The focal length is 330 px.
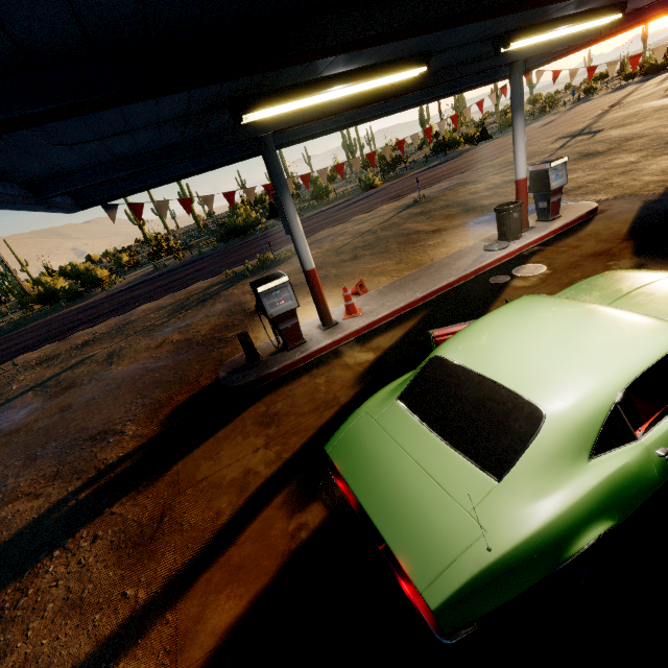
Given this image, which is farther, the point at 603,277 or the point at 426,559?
the point at 603,277

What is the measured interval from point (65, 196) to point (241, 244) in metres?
17.1

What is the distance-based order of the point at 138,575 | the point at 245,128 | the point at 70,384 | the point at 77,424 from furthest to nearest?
the point at 70,384, the point at 77,424, the point at 245,128, the point at 138,575

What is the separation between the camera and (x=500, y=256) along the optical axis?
824 cm

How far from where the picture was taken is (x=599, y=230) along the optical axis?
27.2ft

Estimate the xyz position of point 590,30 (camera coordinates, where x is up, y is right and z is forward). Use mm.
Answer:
(7362, 6221, 8109)

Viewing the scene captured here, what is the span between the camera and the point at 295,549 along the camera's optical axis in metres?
3.46

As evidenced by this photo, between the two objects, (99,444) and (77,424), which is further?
(77,424)

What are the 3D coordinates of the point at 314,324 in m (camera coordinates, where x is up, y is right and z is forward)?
(0.23, -0.46, 7.91)

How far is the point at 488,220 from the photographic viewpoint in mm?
11703

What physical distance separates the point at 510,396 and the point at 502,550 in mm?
1044

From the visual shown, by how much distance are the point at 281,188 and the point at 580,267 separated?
6.27 m

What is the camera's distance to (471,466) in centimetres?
246

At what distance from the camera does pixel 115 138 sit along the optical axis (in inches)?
155

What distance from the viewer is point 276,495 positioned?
4145mm

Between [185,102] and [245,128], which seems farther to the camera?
[245,128]

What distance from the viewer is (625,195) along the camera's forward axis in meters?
9.98

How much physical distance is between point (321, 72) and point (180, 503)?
588 cm

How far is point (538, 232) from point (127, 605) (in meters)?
10.8

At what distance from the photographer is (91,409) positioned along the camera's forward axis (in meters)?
7.87

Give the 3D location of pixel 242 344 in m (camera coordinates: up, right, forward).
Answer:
(-0.22, -1.81, 6.61)

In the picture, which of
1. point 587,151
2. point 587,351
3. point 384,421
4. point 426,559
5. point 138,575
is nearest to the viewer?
point 426,559

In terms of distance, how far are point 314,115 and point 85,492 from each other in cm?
747
